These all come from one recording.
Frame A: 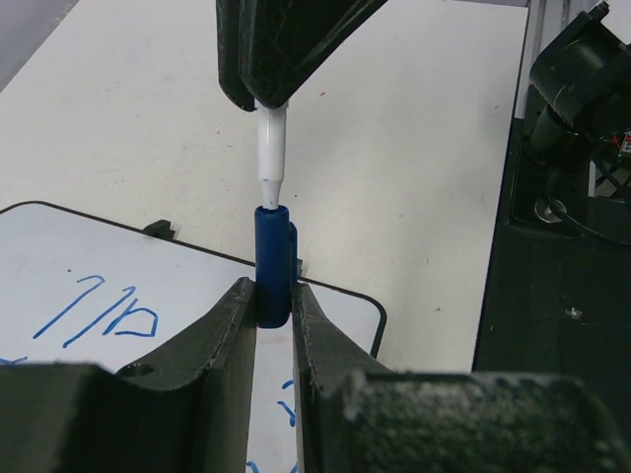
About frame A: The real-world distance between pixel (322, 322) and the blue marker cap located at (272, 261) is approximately 4 centimetres.
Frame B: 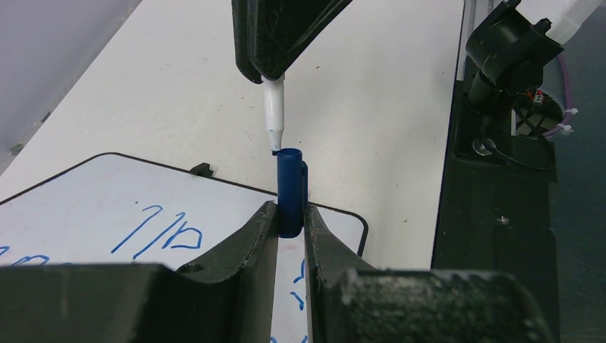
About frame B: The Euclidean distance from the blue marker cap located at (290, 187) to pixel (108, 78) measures 64 centimetres.
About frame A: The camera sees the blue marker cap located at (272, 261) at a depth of 14 centimetres.
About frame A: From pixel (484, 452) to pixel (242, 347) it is 8 centimetres.
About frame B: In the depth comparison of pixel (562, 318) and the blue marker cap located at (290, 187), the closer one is the blue marker cap located at (290, 187).
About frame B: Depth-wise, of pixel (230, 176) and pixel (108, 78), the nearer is pixel (230, 176).
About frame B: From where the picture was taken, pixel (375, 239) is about 40 centimetres away.
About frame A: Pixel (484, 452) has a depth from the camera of 3 centimetres.
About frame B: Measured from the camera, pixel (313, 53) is 57 centimetres away.
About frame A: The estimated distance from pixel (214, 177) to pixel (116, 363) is 26 centimetres.
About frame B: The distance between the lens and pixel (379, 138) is 46 centimetres.
